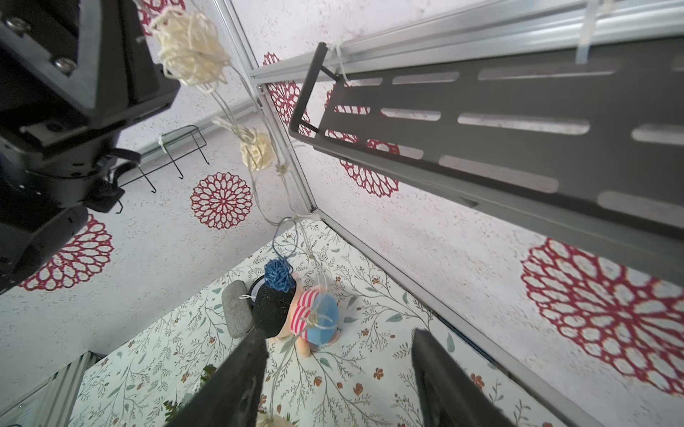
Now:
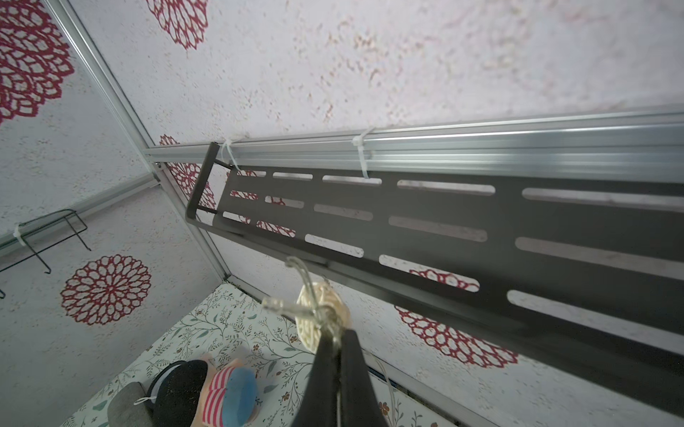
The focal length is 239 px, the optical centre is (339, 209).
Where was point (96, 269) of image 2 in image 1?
[213, 182]
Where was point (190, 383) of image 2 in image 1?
[282, 294]
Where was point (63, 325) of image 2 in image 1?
[192, 223]
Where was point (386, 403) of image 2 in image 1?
[480, 377]
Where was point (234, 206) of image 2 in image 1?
[339, 123]
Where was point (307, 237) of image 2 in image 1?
[442, 160]
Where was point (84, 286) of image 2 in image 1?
[205, 195]
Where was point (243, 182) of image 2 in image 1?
[350, 95]
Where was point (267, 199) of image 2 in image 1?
[384, 112]
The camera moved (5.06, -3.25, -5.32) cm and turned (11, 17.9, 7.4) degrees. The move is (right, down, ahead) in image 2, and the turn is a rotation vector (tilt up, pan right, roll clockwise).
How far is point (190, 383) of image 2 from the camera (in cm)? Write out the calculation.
Same point in image 1: (282, 294)
Lens distortion: small, but non-square pixels can throw off triangulation
Depth ≈ 43.7 cm
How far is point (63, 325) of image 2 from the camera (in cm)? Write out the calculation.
Same point in image 1: (192, 223)
Lens distortion: small, but non-square pixels can throw off triangulation
Depth ≈ 57.1 cm
